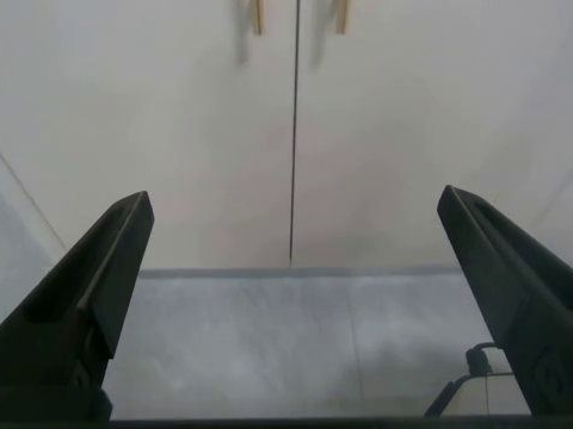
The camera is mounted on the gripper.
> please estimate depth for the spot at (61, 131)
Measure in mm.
The depth is 516 mm.
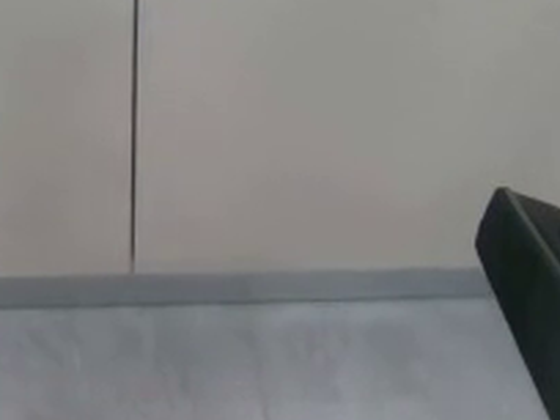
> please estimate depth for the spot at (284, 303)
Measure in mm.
The depth is 1012 mm.
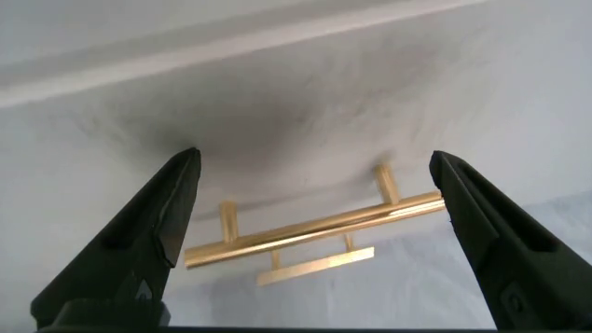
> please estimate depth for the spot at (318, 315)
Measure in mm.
The depth is 584 mm.
